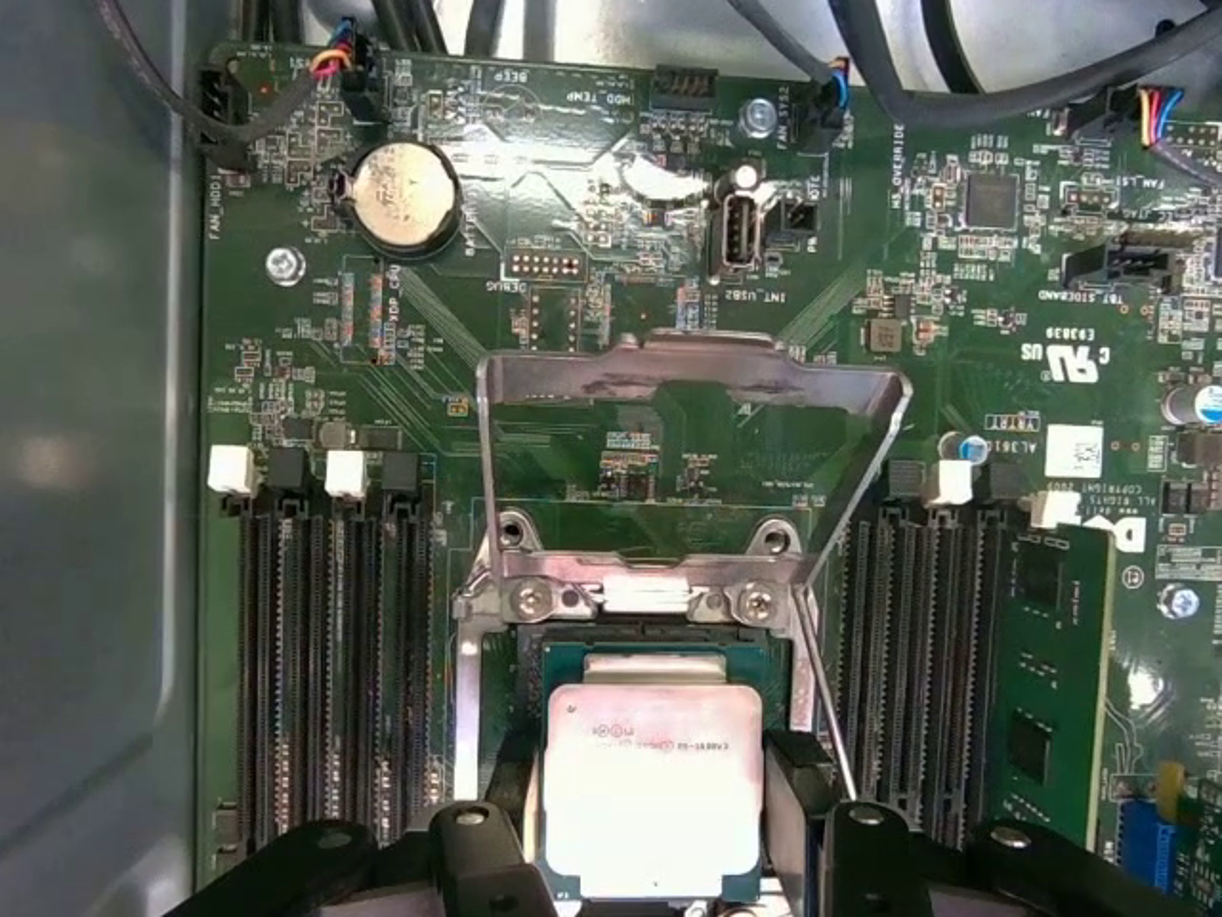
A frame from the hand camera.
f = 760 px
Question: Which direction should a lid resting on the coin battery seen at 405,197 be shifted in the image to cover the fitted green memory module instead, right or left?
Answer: right

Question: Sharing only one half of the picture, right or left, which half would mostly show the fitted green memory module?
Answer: right

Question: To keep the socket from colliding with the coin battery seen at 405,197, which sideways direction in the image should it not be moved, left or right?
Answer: left

